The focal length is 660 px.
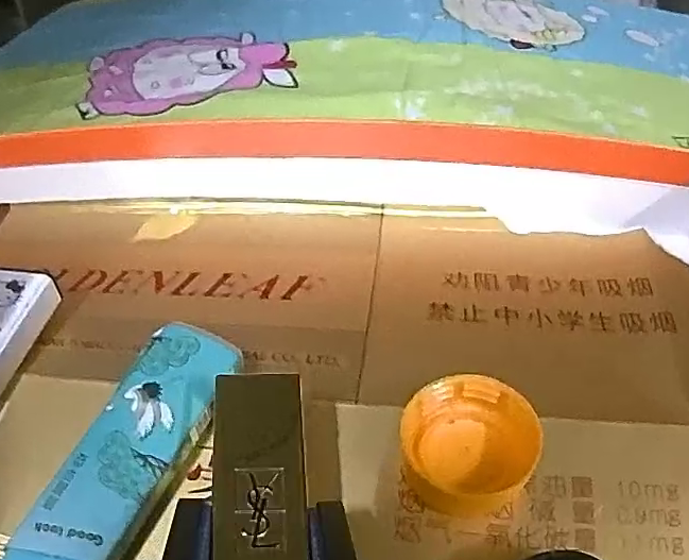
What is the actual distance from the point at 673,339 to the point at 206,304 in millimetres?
135

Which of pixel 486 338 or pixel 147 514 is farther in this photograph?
pixel 486 338

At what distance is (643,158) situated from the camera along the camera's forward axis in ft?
0.636

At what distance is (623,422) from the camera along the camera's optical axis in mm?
150

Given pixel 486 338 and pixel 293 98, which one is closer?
pixel 486 338

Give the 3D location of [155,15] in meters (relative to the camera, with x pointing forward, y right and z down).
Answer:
(0.413, -0.124, -0.185)

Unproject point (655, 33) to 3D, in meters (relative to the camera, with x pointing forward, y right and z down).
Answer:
(0.374, 0.205, -0.163)

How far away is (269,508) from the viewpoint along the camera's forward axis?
113 millimetres

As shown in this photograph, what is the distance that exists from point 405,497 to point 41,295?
0.115 meters

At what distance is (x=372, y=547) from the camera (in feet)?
0.423

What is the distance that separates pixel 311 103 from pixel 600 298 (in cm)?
15.8

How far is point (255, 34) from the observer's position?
364mm

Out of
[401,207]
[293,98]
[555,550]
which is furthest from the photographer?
[293,98]

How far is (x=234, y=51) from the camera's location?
1.113 feet

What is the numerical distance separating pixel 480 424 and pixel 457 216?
0.091 m

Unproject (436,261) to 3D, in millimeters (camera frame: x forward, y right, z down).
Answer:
(198, 28, -6)

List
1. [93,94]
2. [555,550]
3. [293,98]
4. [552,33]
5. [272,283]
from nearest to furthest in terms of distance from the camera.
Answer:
[555,550]
[272,283]
[293,98]
[93,94]
[552,33]

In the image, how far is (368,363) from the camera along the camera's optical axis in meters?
0.168

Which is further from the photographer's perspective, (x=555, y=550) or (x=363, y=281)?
(x=363, y=281)

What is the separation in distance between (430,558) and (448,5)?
35.2 centimetres

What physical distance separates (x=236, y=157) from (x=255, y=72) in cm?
12.2

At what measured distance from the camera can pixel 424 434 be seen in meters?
0.141

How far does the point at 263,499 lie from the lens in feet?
0.374
